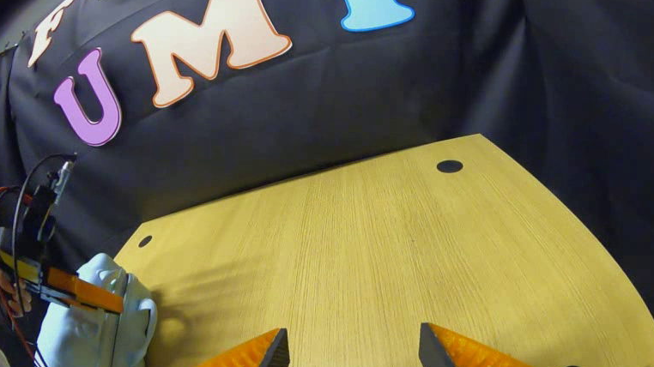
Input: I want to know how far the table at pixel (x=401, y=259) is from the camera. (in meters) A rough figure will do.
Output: Its depth is about 0.39 m.
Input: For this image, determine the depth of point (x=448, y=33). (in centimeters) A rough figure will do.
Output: Depth: 55 cm.
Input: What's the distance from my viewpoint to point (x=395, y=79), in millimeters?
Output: I'd say 616 mm.
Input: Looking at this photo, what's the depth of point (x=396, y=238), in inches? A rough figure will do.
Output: 17 in from the camera.
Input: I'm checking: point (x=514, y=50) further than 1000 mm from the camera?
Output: No
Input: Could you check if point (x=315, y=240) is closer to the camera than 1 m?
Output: Yes
